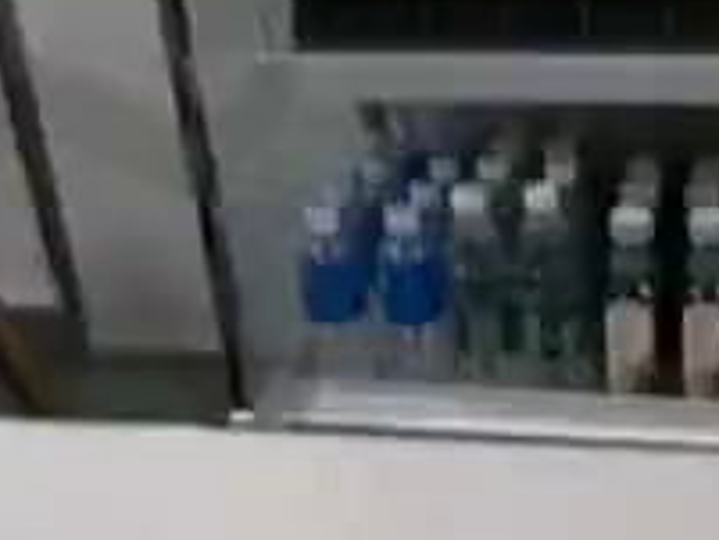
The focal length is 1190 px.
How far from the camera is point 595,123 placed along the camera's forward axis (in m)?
1.265

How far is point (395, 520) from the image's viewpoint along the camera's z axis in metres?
0.328

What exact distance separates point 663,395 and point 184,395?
1.027m

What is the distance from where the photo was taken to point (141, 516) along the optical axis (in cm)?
34.8

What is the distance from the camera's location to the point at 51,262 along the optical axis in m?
2.028

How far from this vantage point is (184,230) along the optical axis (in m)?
1.944

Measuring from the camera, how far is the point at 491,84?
104.6 centimetres

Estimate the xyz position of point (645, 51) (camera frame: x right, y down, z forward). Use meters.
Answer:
(0.243, -0.185, 0.995)

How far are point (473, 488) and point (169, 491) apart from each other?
9.0 centimetres

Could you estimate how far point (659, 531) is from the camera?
30.6cm

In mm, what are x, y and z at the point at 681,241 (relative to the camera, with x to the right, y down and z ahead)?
(308, -29, 1107)

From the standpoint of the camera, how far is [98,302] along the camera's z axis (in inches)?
81.02

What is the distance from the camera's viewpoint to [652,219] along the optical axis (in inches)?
42.41

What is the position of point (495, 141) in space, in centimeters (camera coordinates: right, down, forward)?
(14.7, -13.5, 126.2)

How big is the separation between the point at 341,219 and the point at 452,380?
0.196 meters
